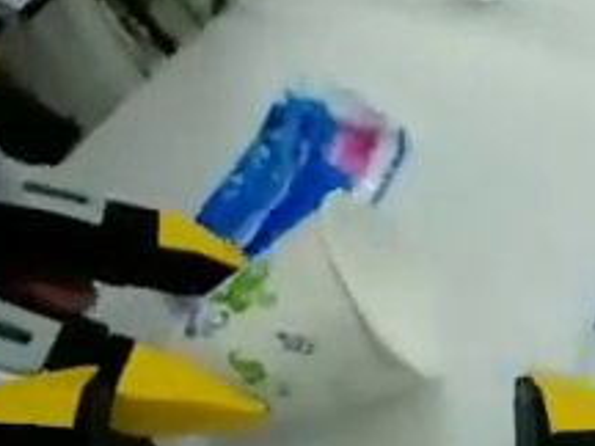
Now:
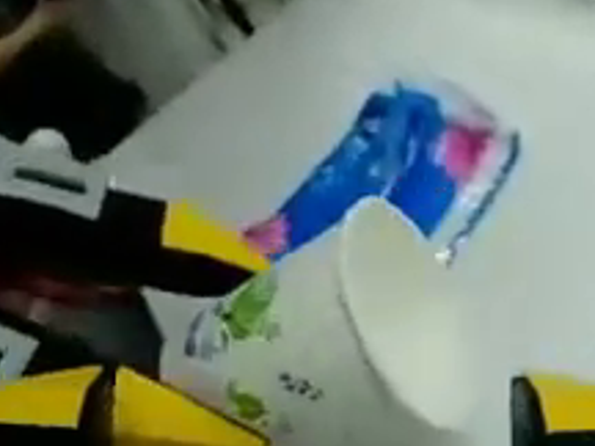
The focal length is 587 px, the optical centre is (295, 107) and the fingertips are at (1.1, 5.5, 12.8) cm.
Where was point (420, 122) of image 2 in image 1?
[311, 126]
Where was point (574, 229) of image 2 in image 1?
[459, 213]
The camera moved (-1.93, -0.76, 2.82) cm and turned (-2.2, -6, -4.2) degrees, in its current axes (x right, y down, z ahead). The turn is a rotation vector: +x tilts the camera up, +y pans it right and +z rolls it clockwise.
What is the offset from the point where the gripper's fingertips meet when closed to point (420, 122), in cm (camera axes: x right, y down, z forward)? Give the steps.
Same point in image 1: (311, 126)
Lens distortion: small
Corrected for the turn = (311, 126) rotated by (2.2, 6, 4.2) degrees = (372, 107)
Disparity in x = 372 − 420 = -48 px
Pixels from centre = 372 − 295 = 77 px
Depth = (focal length × move right − pixels from centre × move ahead) / disparity = (587 × (-1.93) − 77 × 2.82) / (-48) = (-1132.91 − 217.14) / (-48) = -1350.05 / (-48) = 28.1 cm
Right of the camera = (x − centre x) × depth / focal length = (420 − 295) × 28.1 / 587 = 6.0 cm
Down from the camera = (y − centre y) × depth / focal length = (122 − 107) × 28.1 / 587 = 0.7 cm
Offset = (right, down, depth) − fingertips = (6.0, 0.7, 28.1) − (1.1, 5.5, 12.8) = (4.9, -4.8, 15.3) cm
Would closing now pinch that exact spot? no
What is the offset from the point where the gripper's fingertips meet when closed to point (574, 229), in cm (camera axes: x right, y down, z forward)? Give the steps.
Same point in image 1: (459, 213)
Lens distortion: too large to triangulate
Estimated depth ≈ 22.8 cm
Right of the camera ≈ 12.0 cm
Down from the camera ≈ 5.3 cm
Offset = (right, down, depth) − fingertips = (12.0, 5.3, 22.8) − (1.1, 5.5, 12.8) = (10.9, -0.2, 10.0) cm
Would closing now pinch that exact spot? no
